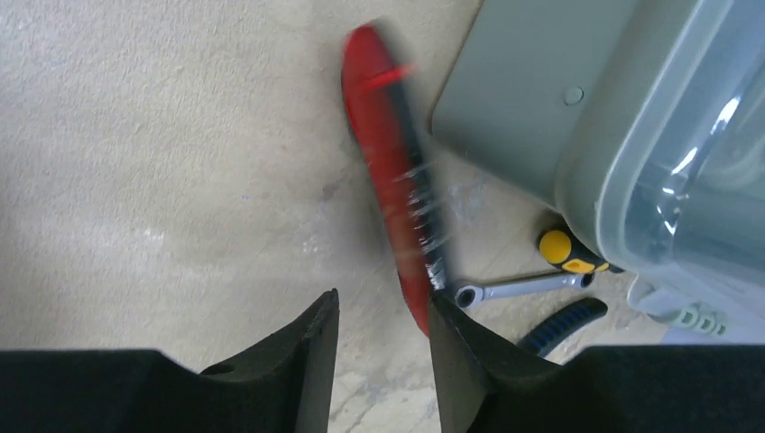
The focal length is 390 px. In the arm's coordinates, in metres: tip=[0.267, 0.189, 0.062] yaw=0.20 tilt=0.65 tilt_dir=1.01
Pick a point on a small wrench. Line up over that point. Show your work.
Small wrench: pixel (519, 287)
Spot straight below the gripper: (337, 243)
Error right in the picture ≈ 0.126 m
Error up in the picture ≈ -0.057 m
Picture right, in the arm's axes = (cos(yaw), sin(yaw)) = (cos(0.20), sin(0.20)) = (0.980, 0.199)
Picture up, in the arm's axes = (-sin(yaw), cos(yaw)) = (-0.199, 0.980)
Move = error right * picture right + error up * picture up = 0.126 * (0.980, 0.199) + (-0.057) * (-0.199, 0.980) = (0.135, -0.031) m
Target = tip + move = (0.267, 0.189) + (0.135, -0.031) = (0.402, 0.158) m
Length of the move = sqrt(0.135^2 + (-0.031)^2) = 0.139 m
Lined up already (within 0.02 m)? 0.139 >= 0.02, so no
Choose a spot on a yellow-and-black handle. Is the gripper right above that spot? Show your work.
Yellow-and-black handle: pixel (568, 251)
Spot straight below the gripper: (337, 243)
Error right in the picture ≈ 0.140 m
Error up in the picture ≈ -0.024 m
Picture right, in the arm's axes = (cos(yaw), sin(yaw)) = (cos(0.20), sin(0.20)) = (0.980, 0.199)
Picture up, in the arm's axes = (-sin(yaw), cos(yaw)) = (-0.199, 0.980)
Move = error right * picture right + error up * picture up = 0.140 * (0.980, 0.199) + (-0.024) * (-0.199, 0.980) = (0.142, 0.004) m
Target = tip + move = (0.267, 0.189) + (0.142, 0.004) = (0.409, 0.193) m
Length of the move = sqrt(0.142^2 + 0.004^2) = 0.142 m
Lined up (within 0.02 m)? 0.142 >= 0.02, so no
